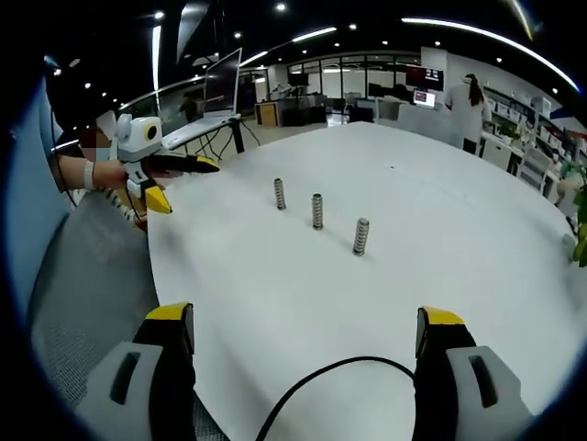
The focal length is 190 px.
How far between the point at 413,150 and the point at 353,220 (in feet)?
1.733

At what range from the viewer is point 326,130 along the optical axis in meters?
0.848

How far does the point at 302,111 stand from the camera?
437.7 cm

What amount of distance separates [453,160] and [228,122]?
81.9 centimetres

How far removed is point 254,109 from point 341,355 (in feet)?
20.910

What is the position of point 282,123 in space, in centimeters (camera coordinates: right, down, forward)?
(-46.3, -256.6, 447.2)

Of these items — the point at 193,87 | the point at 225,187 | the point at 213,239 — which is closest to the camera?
the point at 213,239

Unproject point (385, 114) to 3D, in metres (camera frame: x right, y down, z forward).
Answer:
(1.139, -1.482, 2.142)

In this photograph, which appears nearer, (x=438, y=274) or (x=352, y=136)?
(x=438, y=274)

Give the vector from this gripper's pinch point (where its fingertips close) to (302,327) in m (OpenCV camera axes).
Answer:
(-0.003, 0.047, 0.060)

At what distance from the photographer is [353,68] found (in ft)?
14.061

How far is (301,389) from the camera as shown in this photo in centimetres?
13.2

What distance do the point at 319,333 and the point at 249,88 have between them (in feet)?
21.114

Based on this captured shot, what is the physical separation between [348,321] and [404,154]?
0.594 metres

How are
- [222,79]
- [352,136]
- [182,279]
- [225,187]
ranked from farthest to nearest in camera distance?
[352,136], [222,79], [225,187], [182,279]

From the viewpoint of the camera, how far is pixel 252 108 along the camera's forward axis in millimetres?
5046

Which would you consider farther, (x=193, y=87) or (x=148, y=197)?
(x=193, y=87)

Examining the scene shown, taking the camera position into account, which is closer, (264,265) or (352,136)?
(264,265)

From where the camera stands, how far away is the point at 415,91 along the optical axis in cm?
225.6

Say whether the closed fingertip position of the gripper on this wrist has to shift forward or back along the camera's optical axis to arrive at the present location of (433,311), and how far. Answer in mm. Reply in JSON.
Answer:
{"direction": "back", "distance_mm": 44}

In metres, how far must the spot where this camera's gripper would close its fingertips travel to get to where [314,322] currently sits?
0.077

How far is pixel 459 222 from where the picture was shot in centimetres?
28.4

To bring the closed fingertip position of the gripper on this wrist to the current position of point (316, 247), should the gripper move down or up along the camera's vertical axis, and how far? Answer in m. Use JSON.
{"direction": "up", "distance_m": 0.029}

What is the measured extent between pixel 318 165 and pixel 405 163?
0.872 ft

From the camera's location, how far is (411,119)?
2.975 feet

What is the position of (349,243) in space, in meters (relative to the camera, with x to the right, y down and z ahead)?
(0.071, 0.028, 0.275)

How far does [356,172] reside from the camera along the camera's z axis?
1.517 feet
